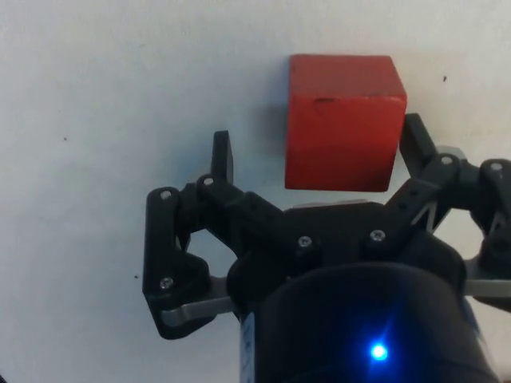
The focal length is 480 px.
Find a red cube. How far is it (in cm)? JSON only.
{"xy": [346, 99], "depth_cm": 19.9}
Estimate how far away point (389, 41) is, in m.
0.235
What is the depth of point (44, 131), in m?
0.276
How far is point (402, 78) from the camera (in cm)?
24.6
